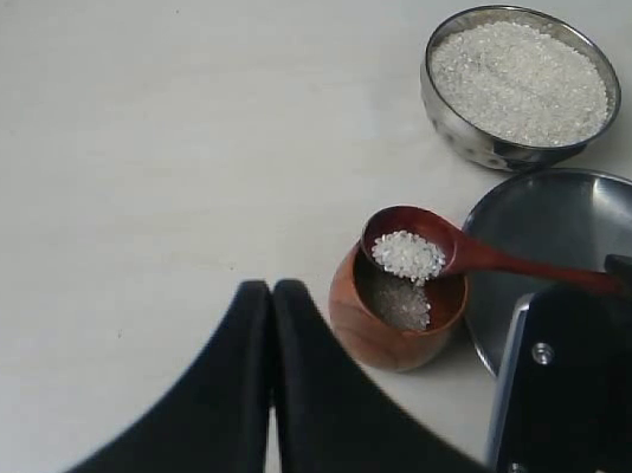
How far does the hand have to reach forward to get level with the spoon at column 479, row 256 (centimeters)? 18.8 centimeters.
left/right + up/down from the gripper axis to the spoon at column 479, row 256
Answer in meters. Right by 0.118 meters; down by 0.087 meters.
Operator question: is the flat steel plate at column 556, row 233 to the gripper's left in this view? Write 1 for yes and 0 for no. 0
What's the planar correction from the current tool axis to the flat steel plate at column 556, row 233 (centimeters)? Right by 20.8 centimeters; down by 11.8 centimeters.
